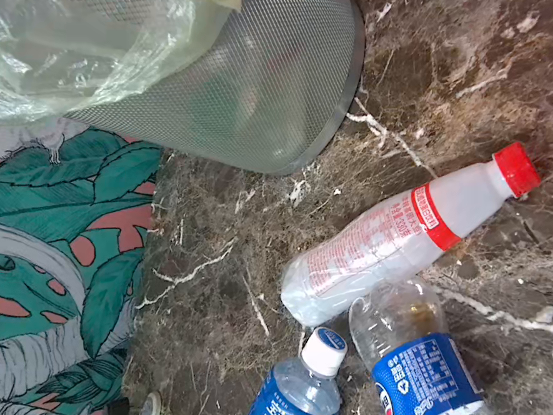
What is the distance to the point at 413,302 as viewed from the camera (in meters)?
0.261

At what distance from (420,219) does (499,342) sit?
0.090 meters

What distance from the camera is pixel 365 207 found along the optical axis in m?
0.372

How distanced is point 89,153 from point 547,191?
744 millimetres

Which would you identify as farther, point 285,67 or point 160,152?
point 160,152

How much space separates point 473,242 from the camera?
27.8cm

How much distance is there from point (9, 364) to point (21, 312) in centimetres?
6.8

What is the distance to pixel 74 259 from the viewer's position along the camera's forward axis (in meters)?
0.760

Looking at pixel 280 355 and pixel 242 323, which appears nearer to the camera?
pixel 280 355

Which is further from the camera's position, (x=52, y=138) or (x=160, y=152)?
(x=160, y=152)

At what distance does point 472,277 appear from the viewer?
0.272 m

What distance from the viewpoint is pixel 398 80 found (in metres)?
0.372

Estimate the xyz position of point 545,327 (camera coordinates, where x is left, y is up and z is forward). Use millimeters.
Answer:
(-162, -69, 226)

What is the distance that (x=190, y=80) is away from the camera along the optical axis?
0.342 metres

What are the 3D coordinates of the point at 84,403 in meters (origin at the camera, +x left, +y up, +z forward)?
(0.289, -0.289, 0.732)

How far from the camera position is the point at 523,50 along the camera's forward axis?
27.5 cm

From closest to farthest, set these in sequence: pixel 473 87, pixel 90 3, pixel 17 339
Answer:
pixel 90 3 → pixel 473 87 → pixel 17 339

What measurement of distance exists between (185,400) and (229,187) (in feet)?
0.832

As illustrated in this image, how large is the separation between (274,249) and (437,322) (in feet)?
0.790

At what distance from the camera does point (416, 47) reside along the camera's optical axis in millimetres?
362

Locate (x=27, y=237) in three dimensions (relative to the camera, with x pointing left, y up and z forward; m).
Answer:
(0.365, -0.044, 0.730)

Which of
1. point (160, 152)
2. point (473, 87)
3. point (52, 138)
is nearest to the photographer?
point (473, 87)

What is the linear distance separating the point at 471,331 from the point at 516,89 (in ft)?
0.538
